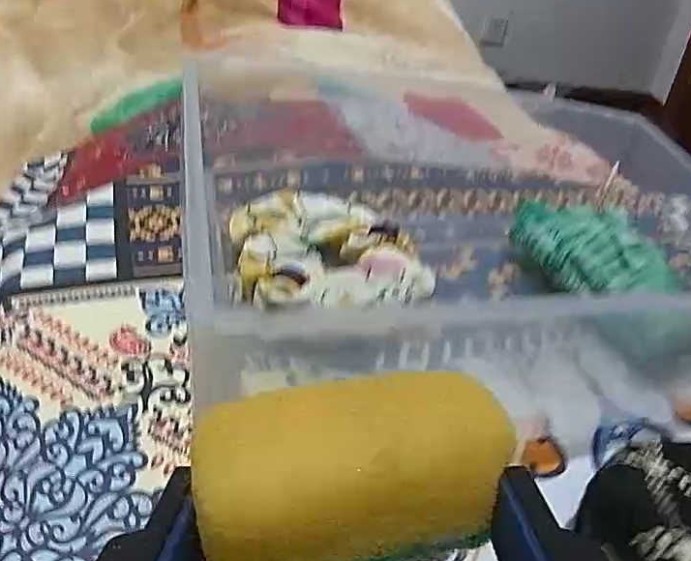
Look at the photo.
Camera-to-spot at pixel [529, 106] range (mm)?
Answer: 299
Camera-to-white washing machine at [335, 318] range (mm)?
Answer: White washing machine not found
